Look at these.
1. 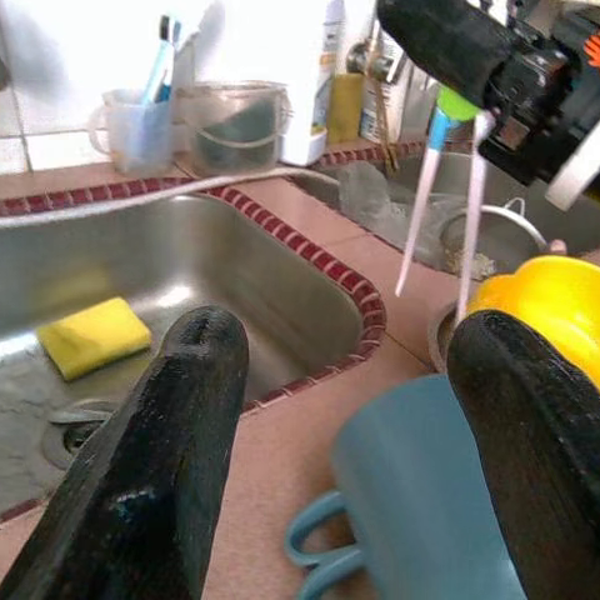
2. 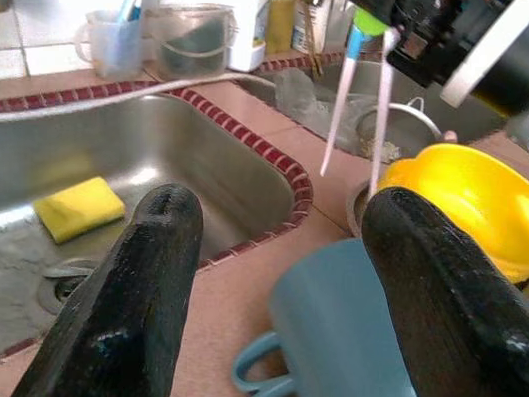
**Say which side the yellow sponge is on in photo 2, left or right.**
Left.

